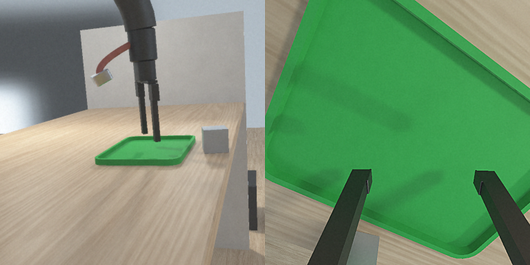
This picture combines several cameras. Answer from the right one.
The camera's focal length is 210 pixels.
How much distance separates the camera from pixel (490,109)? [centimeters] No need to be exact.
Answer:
Around 16 cm.
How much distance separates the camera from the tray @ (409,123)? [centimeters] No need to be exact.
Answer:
Around 17 cm.
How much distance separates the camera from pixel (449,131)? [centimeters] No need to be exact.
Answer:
Around 17 cm.
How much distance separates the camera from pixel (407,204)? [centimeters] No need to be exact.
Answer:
Around 20 cm.
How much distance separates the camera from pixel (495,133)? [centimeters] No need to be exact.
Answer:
Around 17 cm.
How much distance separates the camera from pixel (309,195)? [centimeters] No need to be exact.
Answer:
Around 19 cm.
